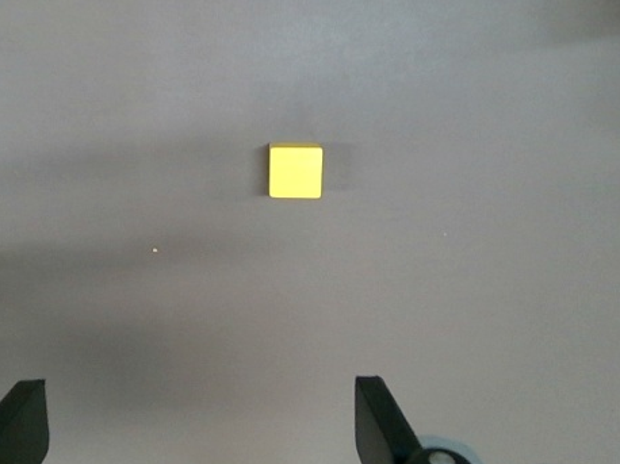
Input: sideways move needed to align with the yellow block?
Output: right by 7.1 cm
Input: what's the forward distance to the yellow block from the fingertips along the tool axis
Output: 35.8 cm
